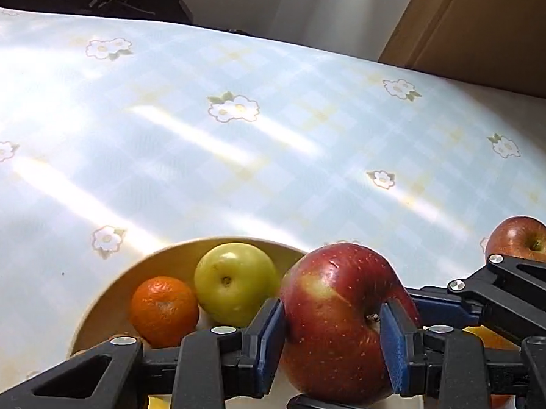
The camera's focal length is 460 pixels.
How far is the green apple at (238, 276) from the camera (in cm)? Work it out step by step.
True size ≈ 4.5 cm
Edges: (205, 311), (263, 251)
Apparent size = √((263 - 205)² + (311 - 251)²) = 83 px
Distance from the camera = focal length × true size / apparent size = 460 × 4.5 / 83 = 24.9 cm
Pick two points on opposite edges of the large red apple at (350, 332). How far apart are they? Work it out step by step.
True size ≈ 5.8 cm
Edges: (349, 243), (352, 402)
Apparent size = √((352 - 349)² + (402 - 243)²) = 159 px
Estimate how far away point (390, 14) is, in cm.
59.6
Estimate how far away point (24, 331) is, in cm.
20.4
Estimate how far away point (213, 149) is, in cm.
33.6
